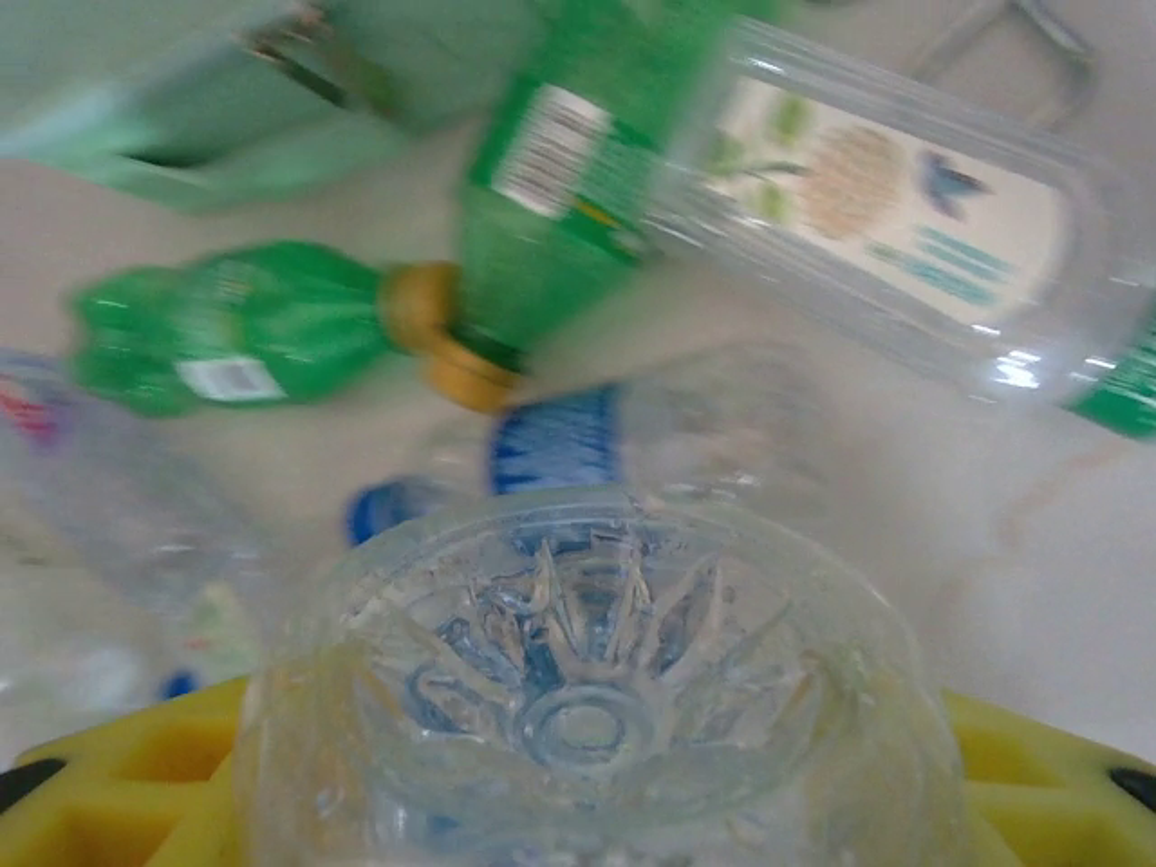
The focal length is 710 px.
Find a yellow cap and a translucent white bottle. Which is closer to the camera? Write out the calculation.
Yellow cap: pixel (472, 380), depth ≈ 21.9 cm
Translucent white bottle: pixel (719, 423), depth ≈ 18.1 cm
Depths: 18.1 < 21.9
Closer to the camera: translucent white bottle
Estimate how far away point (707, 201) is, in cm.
16.9
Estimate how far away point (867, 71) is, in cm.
15.6
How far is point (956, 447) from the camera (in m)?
0.202
